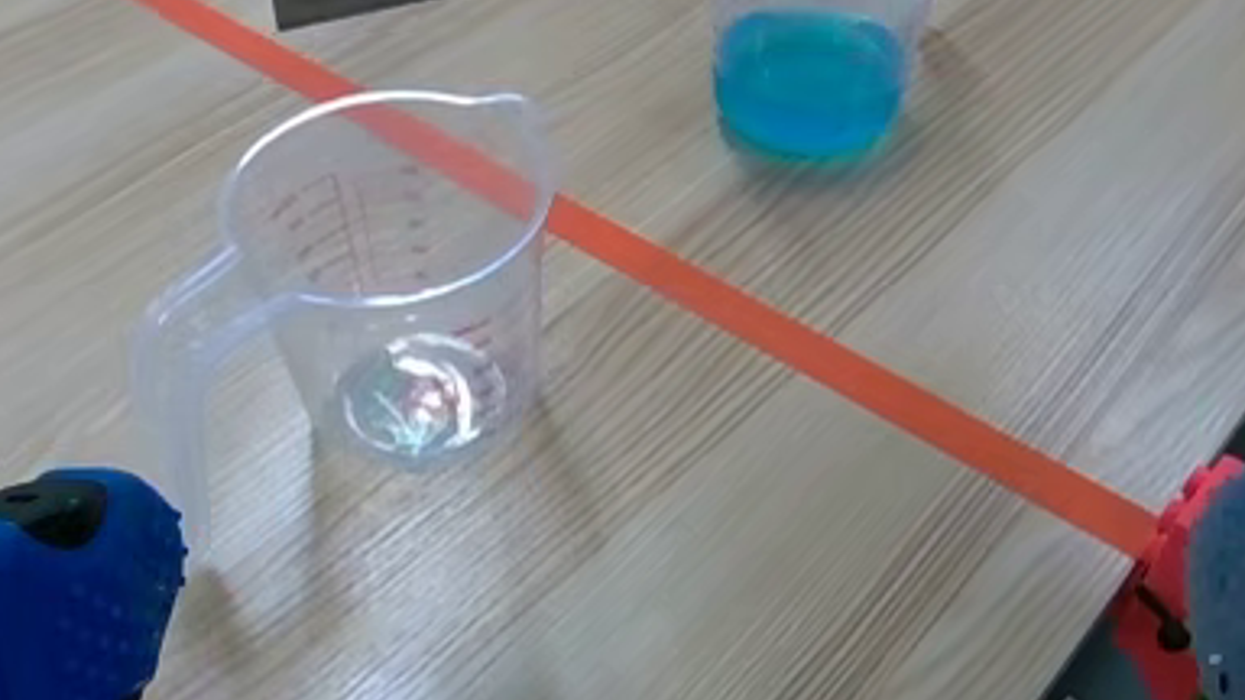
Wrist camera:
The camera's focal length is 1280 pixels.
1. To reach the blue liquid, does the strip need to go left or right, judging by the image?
Left.
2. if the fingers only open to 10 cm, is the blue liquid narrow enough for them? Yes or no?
Yes.
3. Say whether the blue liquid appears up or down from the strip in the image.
Up.
